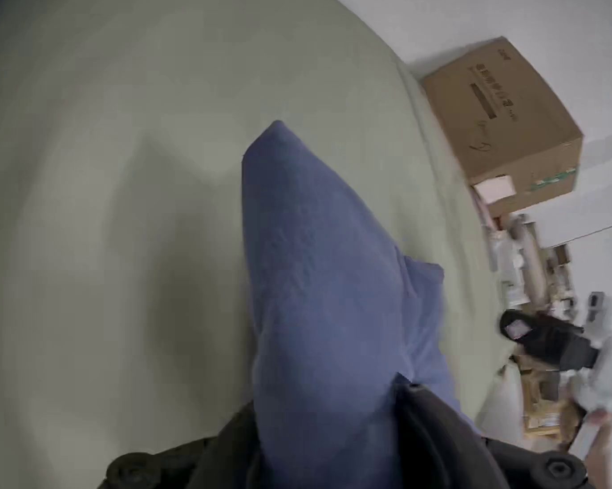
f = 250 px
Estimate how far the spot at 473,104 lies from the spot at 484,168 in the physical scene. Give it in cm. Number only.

30.0

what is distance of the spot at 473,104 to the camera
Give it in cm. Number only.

76.1

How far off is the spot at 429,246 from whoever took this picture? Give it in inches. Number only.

12.3

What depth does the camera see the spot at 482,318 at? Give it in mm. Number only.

398

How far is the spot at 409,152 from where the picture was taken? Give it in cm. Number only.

39.1

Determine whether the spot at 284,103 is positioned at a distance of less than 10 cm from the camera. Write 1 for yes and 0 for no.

0

